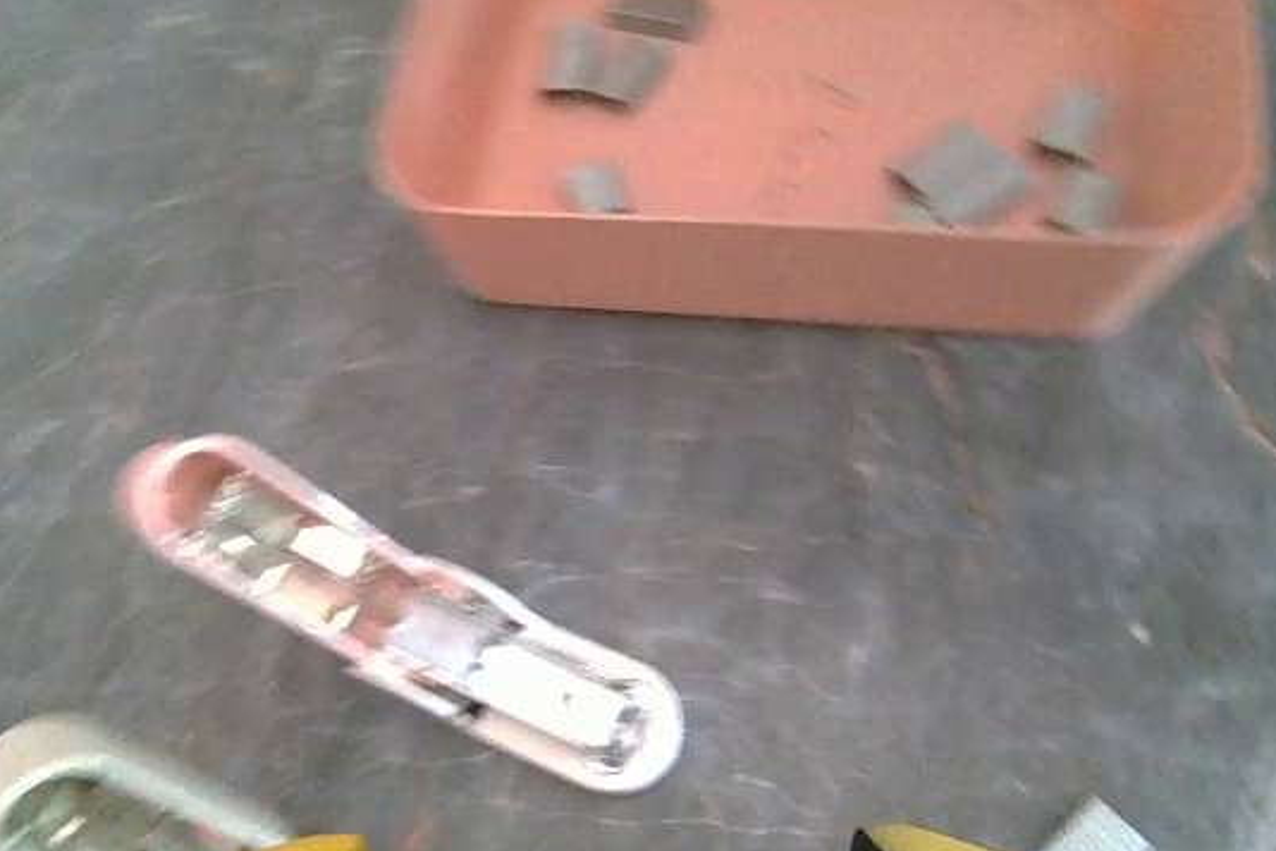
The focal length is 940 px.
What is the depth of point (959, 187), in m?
0.231
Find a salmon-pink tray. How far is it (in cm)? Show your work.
Location: (796, 266)
Opposite edges: (376, 147), (1265, 147)
Apparent span = 1265 - 376 = 889 px
True span ≈ 18.0 cm
Depth = focal length · true span / apparent span = 940 · 18.0 / 889 = 19.0 cm
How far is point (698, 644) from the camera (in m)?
0.201
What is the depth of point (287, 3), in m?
0.300
